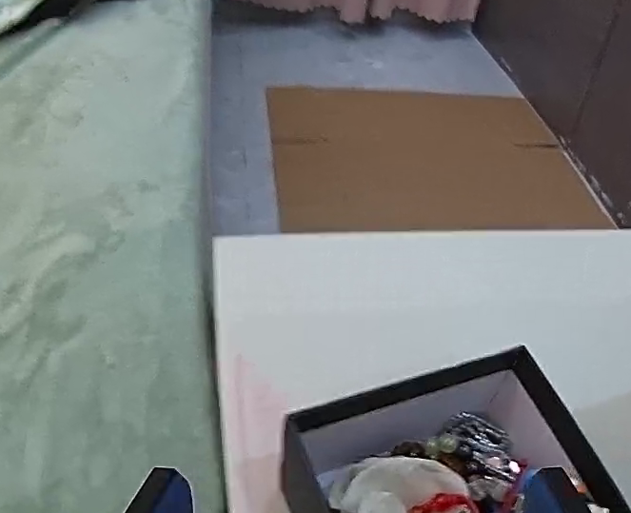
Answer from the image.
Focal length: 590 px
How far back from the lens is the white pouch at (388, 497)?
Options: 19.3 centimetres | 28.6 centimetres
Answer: 19.3 centimetres
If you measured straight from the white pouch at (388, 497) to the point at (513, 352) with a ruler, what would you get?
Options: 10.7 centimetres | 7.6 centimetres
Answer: 7.6 centimetres
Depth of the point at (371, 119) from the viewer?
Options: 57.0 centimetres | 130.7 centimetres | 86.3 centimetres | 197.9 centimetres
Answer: 130.7 centimetres
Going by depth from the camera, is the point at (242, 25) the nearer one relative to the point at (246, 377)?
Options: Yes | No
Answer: No
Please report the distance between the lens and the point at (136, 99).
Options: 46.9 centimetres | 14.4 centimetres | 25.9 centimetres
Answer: 46.9 centimetres
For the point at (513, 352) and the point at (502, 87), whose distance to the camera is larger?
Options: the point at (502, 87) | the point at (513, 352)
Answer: the point at (502, 87)
